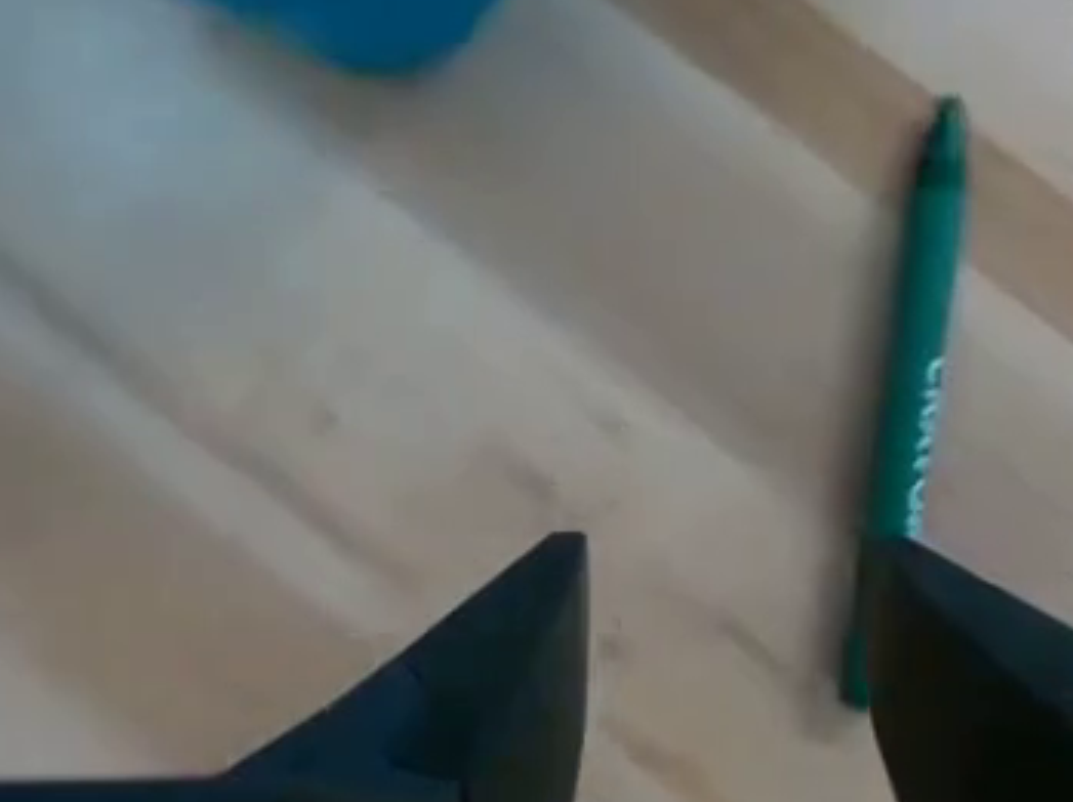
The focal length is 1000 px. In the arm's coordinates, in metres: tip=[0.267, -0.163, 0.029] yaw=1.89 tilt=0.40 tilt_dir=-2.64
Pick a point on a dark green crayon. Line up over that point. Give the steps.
Dark green crayon: at (905, 431)
Spot straight below the gripper: (730, 534)
Error right in the picture ≈ 0.026 m
Error up in the picture ≈ 0.015 m
Picture right, in the arm's axes = (cos(yaw), sin(yaw)) = (cos(1.89), sin(1.89)) = (-0.314, 0.949)
Picture up, in the arm's axes = (-sin(yaw), cos(yaw)) = (-0.949, -0.314)
Move = error right · picture right + error up · picture up = 0.026 · (-0.314, 0.949) + 0.015 · (-0.949, -0.314) = (-0.022, 0.020) m
Goal = tip + move = (0.267, -0.163) + (-0.022, 0.020) = (0.245, -0.143) m
Length of the move = √((-0.022)² + 0.020²) = 0.030 m
Lined up before moving (within 0.02 m)? 0.030 ≥ 0.02, so no
